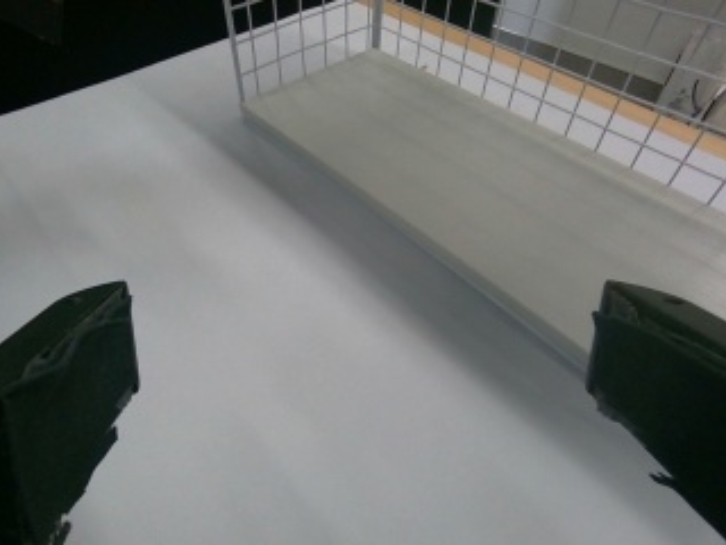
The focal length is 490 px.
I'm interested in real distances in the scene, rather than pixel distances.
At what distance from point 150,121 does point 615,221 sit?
365mm

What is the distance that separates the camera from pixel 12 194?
1.138 feet

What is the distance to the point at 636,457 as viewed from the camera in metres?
0.235

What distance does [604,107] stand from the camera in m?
0.432

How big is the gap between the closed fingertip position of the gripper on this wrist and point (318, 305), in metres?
0.177

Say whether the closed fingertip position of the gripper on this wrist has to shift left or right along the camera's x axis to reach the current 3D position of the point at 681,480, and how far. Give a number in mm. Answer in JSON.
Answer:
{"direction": "right", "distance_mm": 48}

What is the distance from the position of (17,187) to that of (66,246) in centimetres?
8.9

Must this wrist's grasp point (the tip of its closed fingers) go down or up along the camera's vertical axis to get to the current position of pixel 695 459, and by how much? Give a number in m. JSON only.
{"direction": "down", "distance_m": 0.020}

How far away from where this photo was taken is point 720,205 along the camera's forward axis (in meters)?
0.346

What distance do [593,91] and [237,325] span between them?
377 mm

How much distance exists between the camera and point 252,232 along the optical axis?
0.326 metres

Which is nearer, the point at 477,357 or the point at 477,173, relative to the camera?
the point at 477,357

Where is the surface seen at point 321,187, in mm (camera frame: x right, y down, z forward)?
(-31, -61, 356)

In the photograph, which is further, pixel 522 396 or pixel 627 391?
pixel 522 396

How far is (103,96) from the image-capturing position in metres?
0.438

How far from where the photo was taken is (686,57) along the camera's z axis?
4.721 ft

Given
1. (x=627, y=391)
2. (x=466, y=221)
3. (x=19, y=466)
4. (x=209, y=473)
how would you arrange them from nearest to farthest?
(x=19, y=466) → (x=627, y=391) → (x=209, y=473) → (x=466, y=221)

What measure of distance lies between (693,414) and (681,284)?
0.813 ft

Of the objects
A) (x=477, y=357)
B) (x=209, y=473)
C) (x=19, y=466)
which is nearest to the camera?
(x=19, y=466)

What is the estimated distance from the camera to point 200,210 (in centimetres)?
33.9

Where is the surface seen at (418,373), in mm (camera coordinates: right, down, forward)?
(28, 53, 261)

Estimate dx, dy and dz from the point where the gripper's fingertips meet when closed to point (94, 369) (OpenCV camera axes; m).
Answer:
(-0.039, 0.008, -0.041)

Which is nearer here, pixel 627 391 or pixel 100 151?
pixel 627 391

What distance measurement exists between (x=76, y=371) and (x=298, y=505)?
17.4cm

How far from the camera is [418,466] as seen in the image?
0.752 ft

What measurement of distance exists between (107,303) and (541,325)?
0.234 metres

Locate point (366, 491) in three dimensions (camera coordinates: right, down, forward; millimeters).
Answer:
(1, 98, 221)
